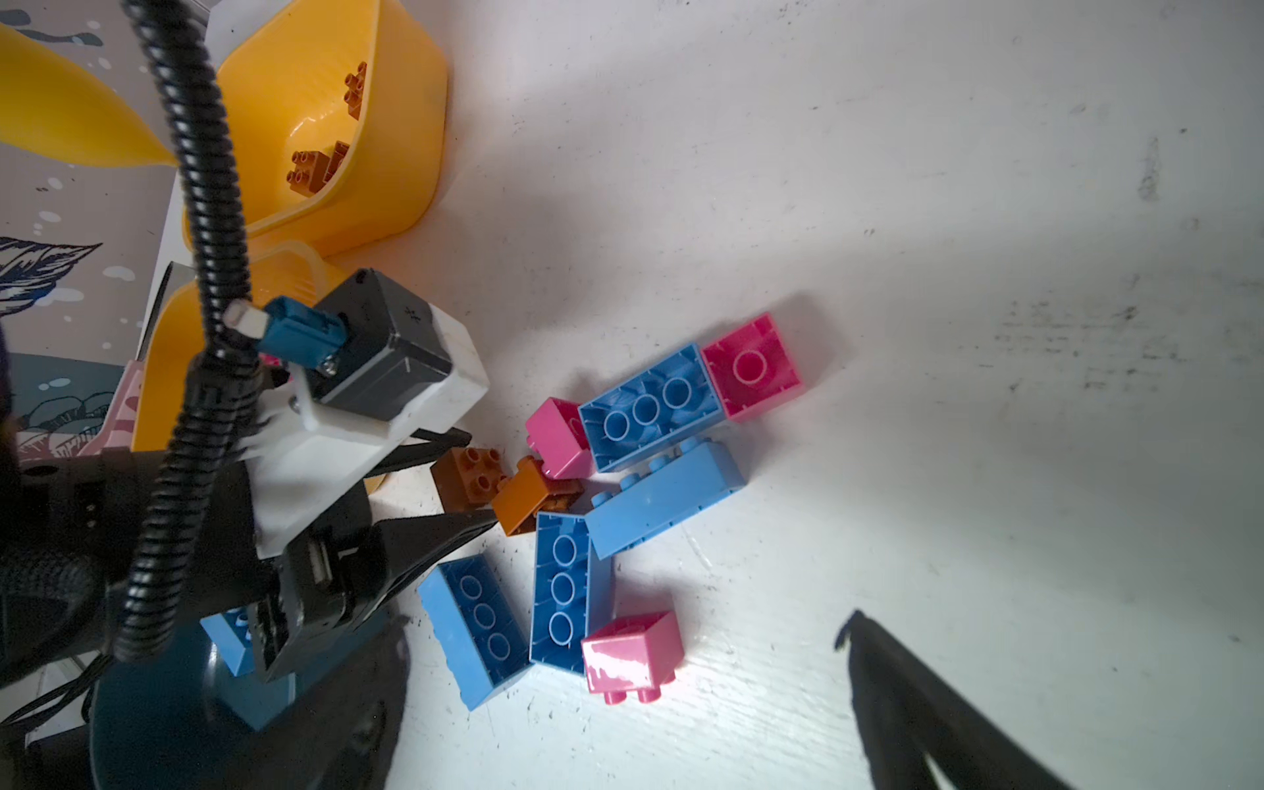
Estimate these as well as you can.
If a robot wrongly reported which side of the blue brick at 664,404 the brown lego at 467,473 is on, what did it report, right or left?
right
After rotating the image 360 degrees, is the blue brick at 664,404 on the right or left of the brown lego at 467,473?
right
